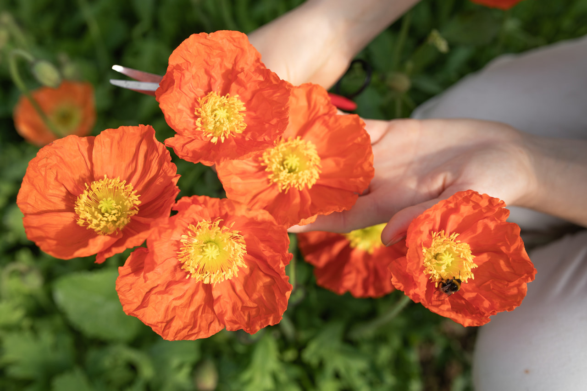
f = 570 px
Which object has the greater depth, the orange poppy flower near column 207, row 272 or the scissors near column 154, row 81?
The scissors
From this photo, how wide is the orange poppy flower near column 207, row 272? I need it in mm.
Roughly 103 mm
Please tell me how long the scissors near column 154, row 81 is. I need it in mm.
Roughly 173 mm
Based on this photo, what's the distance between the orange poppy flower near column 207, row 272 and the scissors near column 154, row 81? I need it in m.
Roughly 0.151 m
